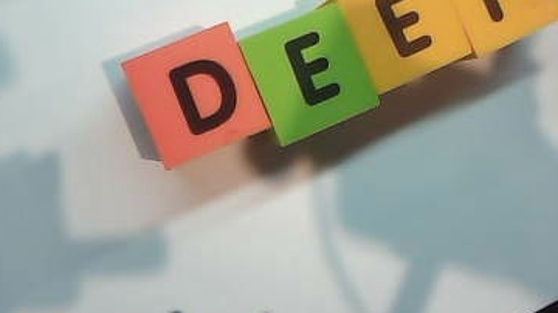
Operator: If motion from the green block seen at (304,62)'s position to the red-orange block seen at (194,90)'s position continued one more equal step, would it end up to the left or right of the red-orange block seen at (194,90)?
Robot: left
Operator: If the photo were rotated 180 degrees, which side of the green block seen at (304,62) would the red-orange block seen at (194,90) be on, right or left?
Robot: right
